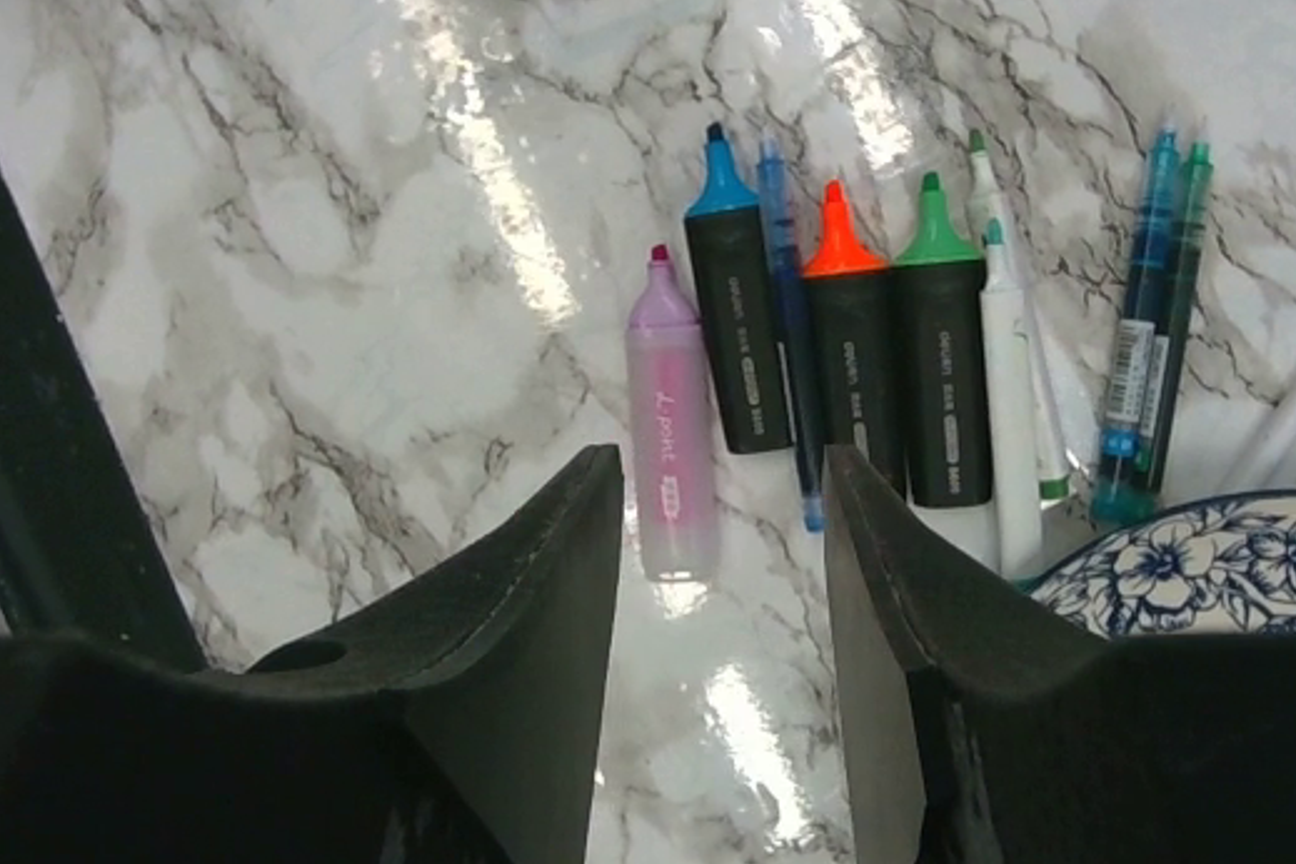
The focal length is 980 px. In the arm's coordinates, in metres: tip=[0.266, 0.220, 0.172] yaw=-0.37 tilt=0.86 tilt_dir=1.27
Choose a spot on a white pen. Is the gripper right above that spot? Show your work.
White pen: pixel (1284, 423)
Spot straight below the gripper: (780, 398)
Gap right in the image ≈ 0.150 m
Gap up in the image ≈ -0.010 m
Image right, in the arm's axes = (cos(yaw), sin(yaw)) = (cos(-0.37), sin(-0.37)) = (0.932, -0.362)
Image up, in the arm's axes = (-sin(yaw), cos(yaw)) = (0.362, 0.932)
Move = gap right * image right + gap up * image up = 0.150 * (0.932, -0.362) + (-0.010) * (0.362, 0.932) = (0.136, -0.064) m
Target = tip + move = (0.266, 0.220) + (0.136, -0.064) = (0.402, 0.156) m
Length of the move = sqrt(0.136^2 + (-0.064)^2) = 0.150 m
Lined up (within 0.02 m)? 0.150 >= 0.02, so no
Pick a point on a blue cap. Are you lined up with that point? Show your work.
Blue cap: pixel (722, 196)
Spot straight below the gripper: (780, 398)
Gap right in the image ≈ -0.016 m
Gap up in the image ≈ 0.059 m
Image right, in the arm's axes = (cos(yaw), sin(yaw)) = (cos(-0.37), sin(-0.37)) = (0.932, -0.362)
Image up, in the arm's axes = (-sin(yaw), cos(yaw)) = (0.362, 0.932)
Move = gap right * image right + gap up * image up = -0.016 * (0.932, -0.362) + 0.059 * (0.362, 0.932) = (0.006, 0.061) m
Target = tip + move = (0.266, 0.220) + (0.006, 0.061) = (0.272, 0.281) m
Length of the move = sqrt(0.006^2 + 0.061^2) = 0.061 m
Lined up (within 0.02 m)? 0.061 >= 0.02, so no
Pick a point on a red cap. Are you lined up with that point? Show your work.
Red cap: pixel (840, 258)
Spot straight below the gripper: (780, 398)
Gap right in the image ≈ 0.017 m
Gap up in the image ≈ 0.041 m
Image right, in the arm's axes = (cos(yaw), sin(yaw)) = (cos(-0.37), sin(-0.37)) = (0.932, -0.362)
Image up, in the arm's axes = (-sin(yaw), cos(yaw)) = (0.362, 0.932)
Move = gap right * image right + gap up * image up = 0.017 * (0.932, -0.362) + 0.041 * (0.362, 0.932) = (0.031, 0.032) m
Target = tip + move = (0.266, 0.220) + (0.031, 0.032) = (0.297, 0.252) m
Length of the move = sqrt(0.031^2 + 0.032^2) = 0.045 m
Lined up (within 0.02 m)? 0.045 >= 0.02, so no
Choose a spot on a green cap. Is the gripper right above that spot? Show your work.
Green cap: pixel (935, 245)
Spot straight below the gripper: (780, 398)
Gap right in the image ≈ 0.045 m
Gap up in the image ≈ 0.044 m
Image right, in the arm's axes = (cos(yaw), sin(yaw)) = (cos(-0.37), sin(-0.37)) = (0.932, -0.362)
Image up, in the arm's axes = (-sin(yaw), cos(yaw)) = (0.362, 0.932)
Move = gap right * image right + gap up * image up = 0.045 * (0.932, -0.362) + 0.044 * (0.362, 0.932) = (0.058, 0.025) m
Target = tip + move = (0.266, 0.220) + (0.058, 0.025) = (0.324, 0.245) m
Length of the move = sqrt(0.058^2 + 0.025^2) = 0.063 m
Lined up (within 0.02 m)? 0.063 >= 0.02, so no
